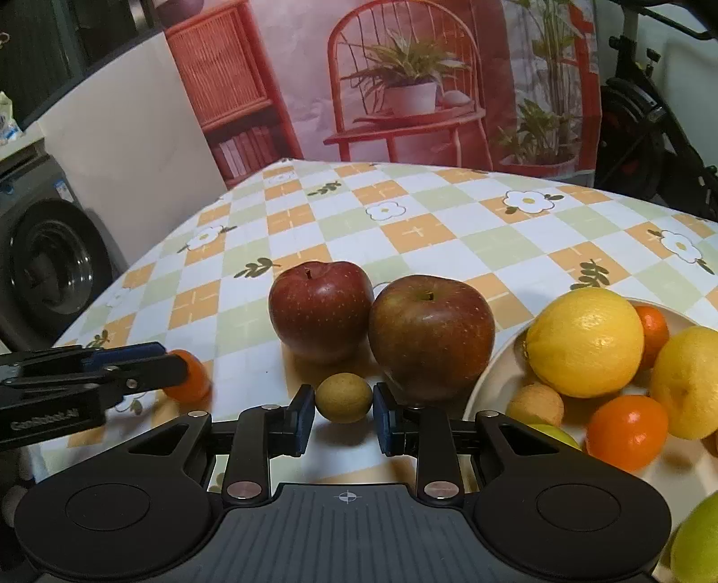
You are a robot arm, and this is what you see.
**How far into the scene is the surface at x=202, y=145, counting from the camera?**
around 0.952 m

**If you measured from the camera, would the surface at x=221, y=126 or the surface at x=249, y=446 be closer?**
the surface at x=249, y=446

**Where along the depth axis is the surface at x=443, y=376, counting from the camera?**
around 0.144 m

